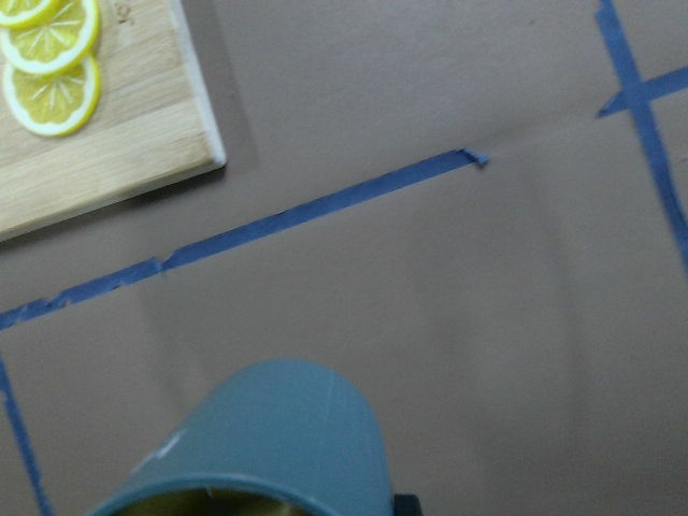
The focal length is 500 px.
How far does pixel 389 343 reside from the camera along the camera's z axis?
269 millimetres

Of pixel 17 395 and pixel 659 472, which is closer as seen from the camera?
pixel 659 472

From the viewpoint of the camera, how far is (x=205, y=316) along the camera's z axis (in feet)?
0.94

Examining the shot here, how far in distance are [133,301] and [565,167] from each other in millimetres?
250

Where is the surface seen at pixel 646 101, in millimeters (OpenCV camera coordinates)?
(147, -76, 242)

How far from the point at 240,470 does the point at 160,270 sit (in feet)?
0.65

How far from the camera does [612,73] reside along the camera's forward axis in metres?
0.24

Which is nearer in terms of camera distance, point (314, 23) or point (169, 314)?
point (314, 23)

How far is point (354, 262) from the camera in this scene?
10.63 inches

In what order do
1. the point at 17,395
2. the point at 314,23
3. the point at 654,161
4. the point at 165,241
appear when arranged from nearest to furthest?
the point at 654,161 → the point at 314,23 → the point at 165,241 → the point at 17,395

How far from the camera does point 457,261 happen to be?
0.856ft

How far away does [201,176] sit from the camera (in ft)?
0.92

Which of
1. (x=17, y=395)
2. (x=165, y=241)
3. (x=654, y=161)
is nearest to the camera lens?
(x=654, y=161)

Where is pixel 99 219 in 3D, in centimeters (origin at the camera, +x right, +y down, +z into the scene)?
(-14.5, -2.2, 29.4)

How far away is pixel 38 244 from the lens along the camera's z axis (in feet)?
0.99

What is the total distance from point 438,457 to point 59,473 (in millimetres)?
232

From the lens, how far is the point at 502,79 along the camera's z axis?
0.829 ft

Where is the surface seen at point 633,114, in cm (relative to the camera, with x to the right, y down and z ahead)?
(14.1, -7.0, 24.3)

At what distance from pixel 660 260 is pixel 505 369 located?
9.3cm

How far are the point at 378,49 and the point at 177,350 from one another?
0.20m

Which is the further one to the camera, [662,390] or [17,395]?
[17,395]

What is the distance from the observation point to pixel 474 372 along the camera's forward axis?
0.26 meters

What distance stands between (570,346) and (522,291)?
1.43 inches
